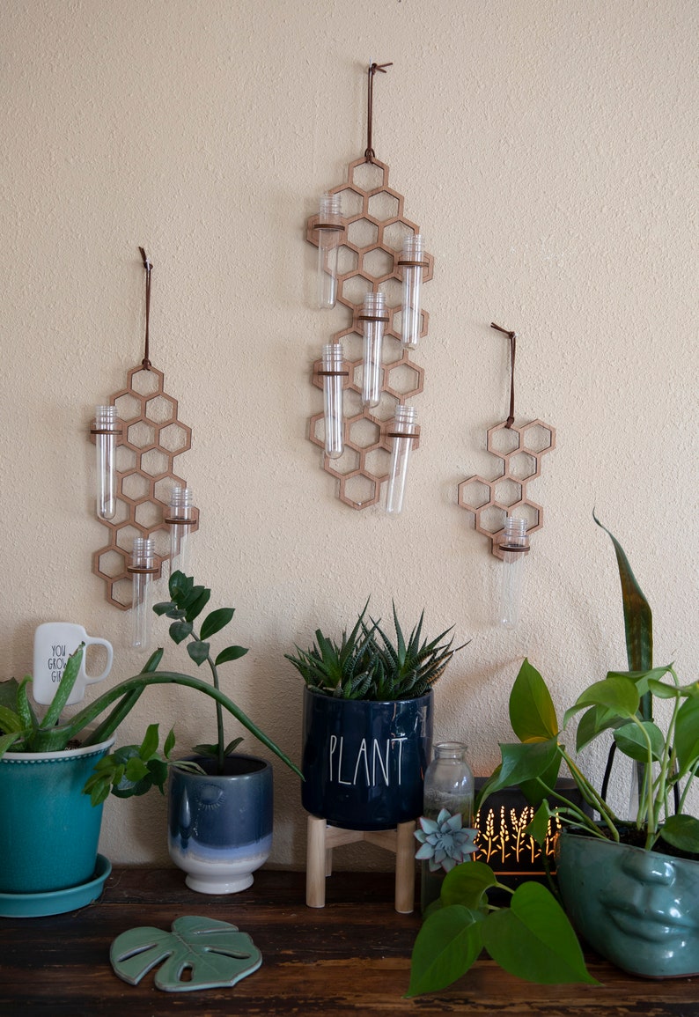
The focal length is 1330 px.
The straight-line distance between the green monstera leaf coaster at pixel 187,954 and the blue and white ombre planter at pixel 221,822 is 0.17 metres.
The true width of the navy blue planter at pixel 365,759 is 0.14 metres.
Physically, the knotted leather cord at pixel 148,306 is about 0.15 metres in length.
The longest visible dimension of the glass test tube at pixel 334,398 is 0.14 metres.
